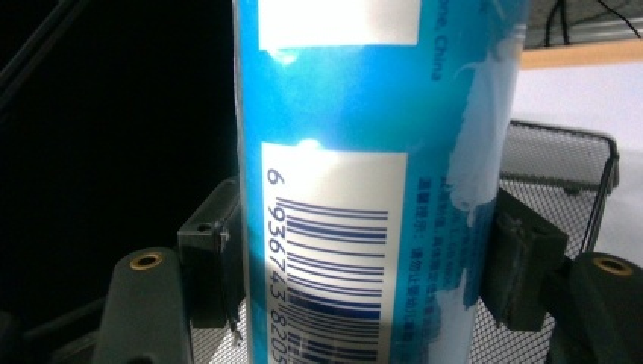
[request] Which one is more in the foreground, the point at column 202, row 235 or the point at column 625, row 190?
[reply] the point at column 202, row 235
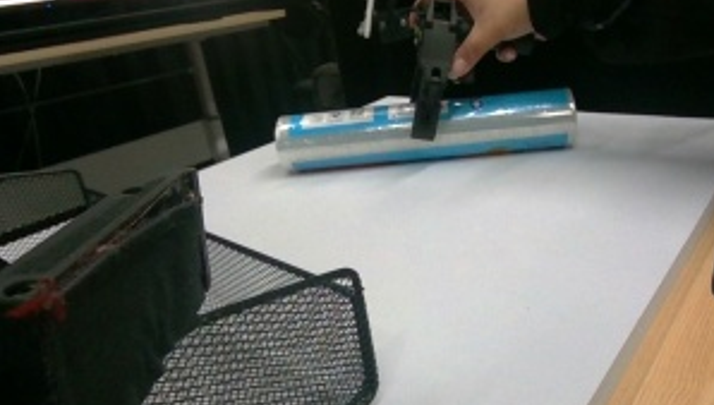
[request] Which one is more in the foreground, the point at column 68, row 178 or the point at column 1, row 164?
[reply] the point at column 68, row 178
